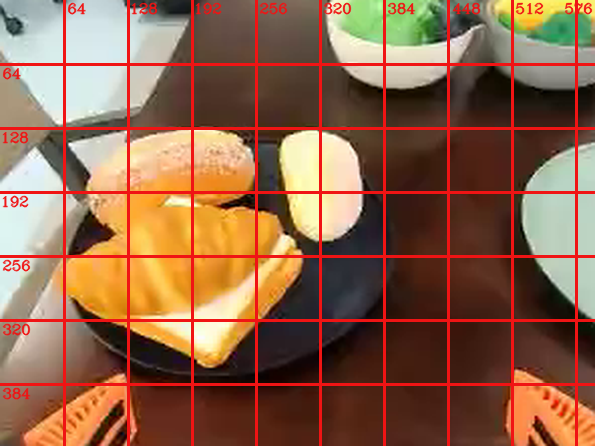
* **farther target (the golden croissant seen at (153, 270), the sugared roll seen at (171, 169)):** sugared roll
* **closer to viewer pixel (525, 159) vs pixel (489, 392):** pixel (489, 392)
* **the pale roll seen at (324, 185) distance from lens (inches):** 15
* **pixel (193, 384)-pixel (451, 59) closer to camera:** pixel (193, 384)
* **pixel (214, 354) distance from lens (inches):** 11
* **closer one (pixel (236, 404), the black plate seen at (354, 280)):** pixel (236, 404)
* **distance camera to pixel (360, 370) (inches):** 12
